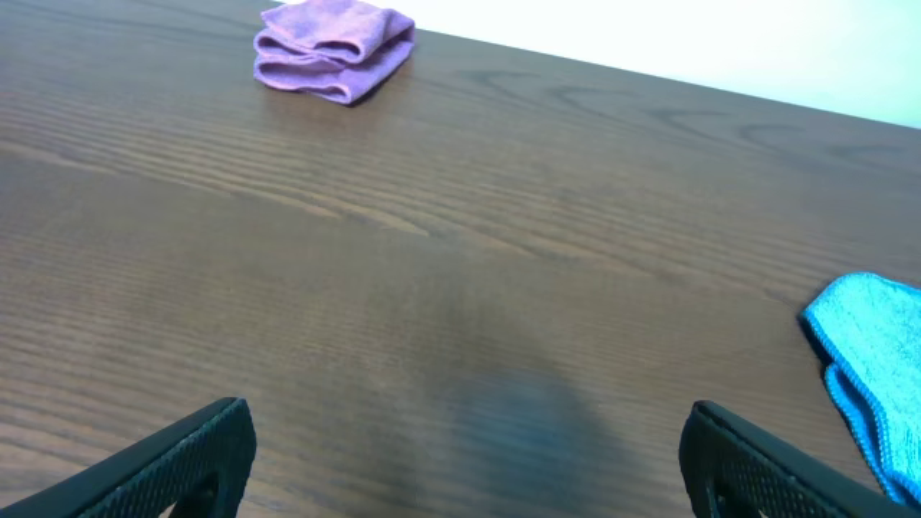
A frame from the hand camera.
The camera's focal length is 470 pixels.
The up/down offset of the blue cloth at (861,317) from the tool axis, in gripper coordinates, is 0.097 m down.
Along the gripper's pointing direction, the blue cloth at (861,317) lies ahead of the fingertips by 0.189 m.
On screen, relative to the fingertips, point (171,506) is lower.
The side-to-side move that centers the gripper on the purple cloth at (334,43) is 0.113 m left.
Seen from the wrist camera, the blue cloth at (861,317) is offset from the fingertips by 0.264 m right.
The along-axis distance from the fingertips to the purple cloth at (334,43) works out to 0.374 m.
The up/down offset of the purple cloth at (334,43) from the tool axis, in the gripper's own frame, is 0.063 m up.
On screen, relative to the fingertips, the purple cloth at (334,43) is higher.
